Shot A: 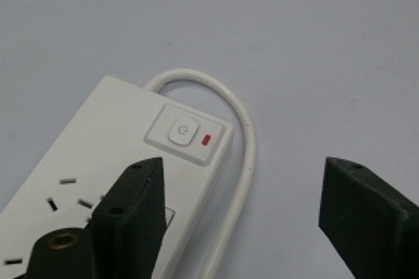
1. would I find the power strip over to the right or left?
left
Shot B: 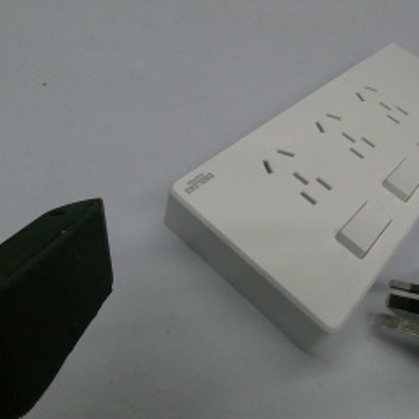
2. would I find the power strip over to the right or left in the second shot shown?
right
